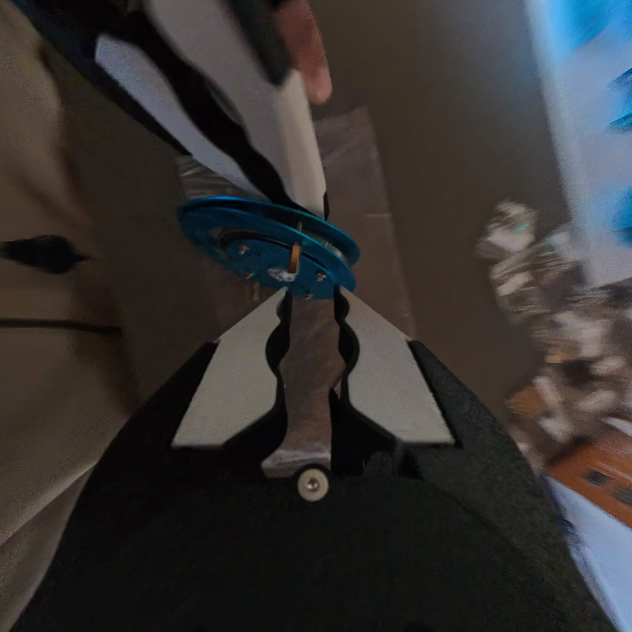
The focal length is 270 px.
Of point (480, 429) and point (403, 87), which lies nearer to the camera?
point (480, 429)

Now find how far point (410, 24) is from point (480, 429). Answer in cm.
34.3 centimetres

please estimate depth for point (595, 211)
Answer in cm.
25.8 centimetres

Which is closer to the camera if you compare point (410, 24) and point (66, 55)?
point (66, 55)

